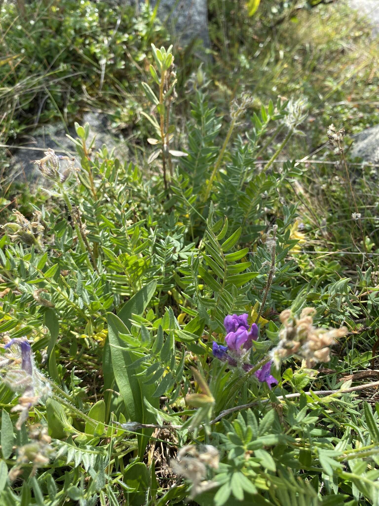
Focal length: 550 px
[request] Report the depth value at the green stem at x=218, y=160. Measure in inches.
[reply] 18.3
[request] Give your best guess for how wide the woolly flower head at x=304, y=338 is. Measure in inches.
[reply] 1.2
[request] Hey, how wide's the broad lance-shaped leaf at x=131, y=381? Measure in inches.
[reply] 0.9
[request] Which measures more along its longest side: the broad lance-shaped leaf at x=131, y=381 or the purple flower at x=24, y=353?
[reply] broad lance-shaped leaf
